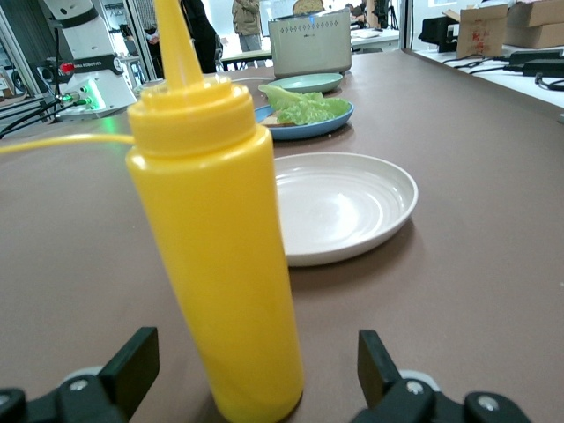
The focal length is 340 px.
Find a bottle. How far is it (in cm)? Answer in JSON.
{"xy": [200, 159], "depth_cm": 9.7}
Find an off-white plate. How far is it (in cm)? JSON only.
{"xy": [345, 202], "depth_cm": 33.2}
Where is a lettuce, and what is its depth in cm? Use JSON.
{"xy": [298, 109], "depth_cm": 54.8}
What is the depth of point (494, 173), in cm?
36.4
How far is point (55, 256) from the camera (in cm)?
32.5
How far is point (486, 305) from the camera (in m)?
0.209
